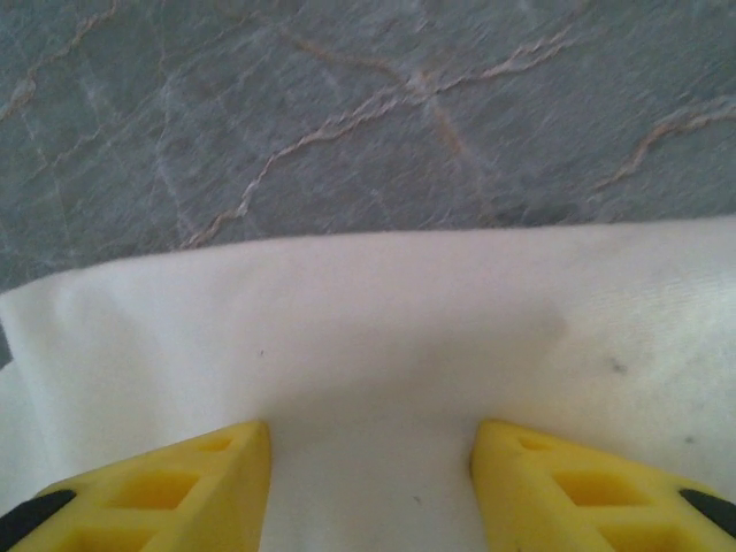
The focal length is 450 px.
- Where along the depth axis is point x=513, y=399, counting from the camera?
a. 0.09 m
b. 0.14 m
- a
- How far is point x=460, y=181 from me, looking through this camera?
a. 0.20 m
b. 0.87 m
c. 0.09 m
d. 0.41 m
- c
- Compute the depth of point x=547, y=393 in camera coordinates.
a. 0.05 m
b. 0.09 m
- b
